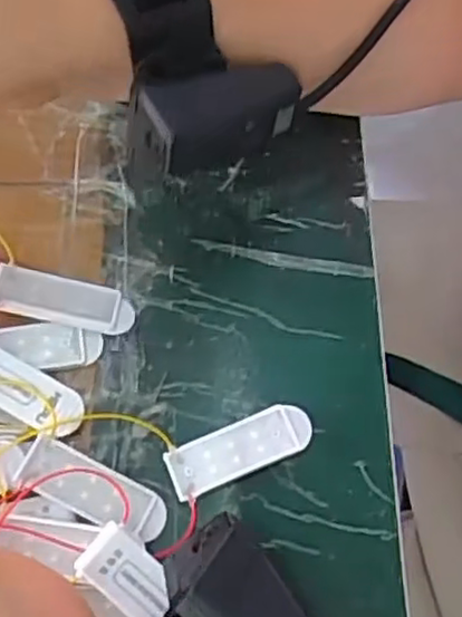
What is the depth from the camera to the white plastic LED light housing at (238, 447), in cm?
29.9
